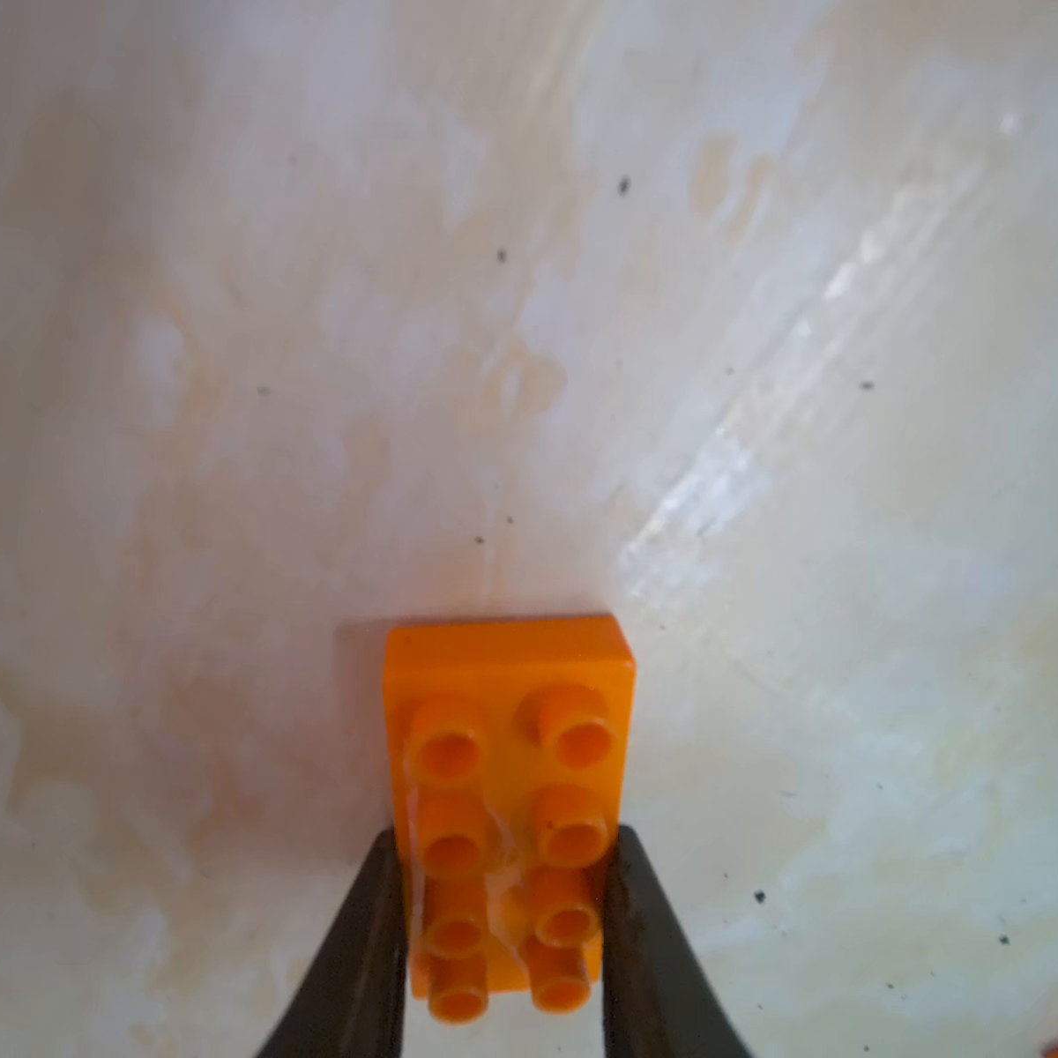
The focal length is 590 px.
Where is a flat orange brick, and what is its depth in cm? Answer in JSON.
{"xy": [511, 733], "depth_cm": 7.3}
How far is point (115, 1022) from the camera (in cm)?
11.3
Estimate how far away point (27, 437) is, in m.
0.07
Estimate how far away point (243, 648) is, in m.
0.08
